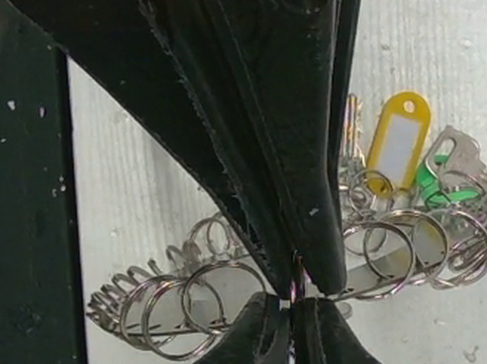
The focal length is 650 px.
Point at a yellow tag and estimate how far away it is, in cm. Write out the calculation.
Pixel: (401, 132)
Opposite edges: (383, 196), (412, 91)
Apparent size = sqrt((412 - 383)^2 + (196 - 91)^2) = 109 px
Real size: about 4.9 cm
Distance from the camera = focal length * real size / apparent size = 650 * 4.9 / 109 = 29.2 cm
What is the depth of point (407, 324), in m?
0.30
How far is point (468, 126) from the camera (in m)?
0.29
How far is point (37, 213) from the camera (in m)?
0.30
